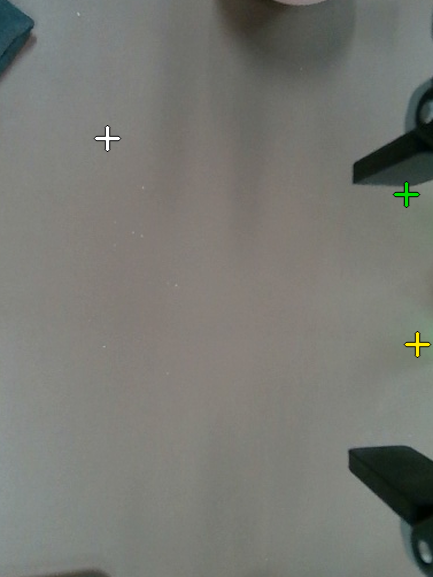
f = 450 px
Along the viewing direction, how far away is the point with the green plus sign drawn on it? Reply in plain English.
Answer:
It's roughly 62.3cm from the lens.
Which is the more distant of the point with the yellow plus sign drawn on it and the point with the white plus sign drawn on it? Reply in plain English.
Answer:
The point with the yellow plus sign drawn on it, by depth.
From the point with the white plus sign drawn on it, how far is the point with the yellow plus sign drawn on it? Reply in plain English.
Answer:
Approximately 50.0cm.
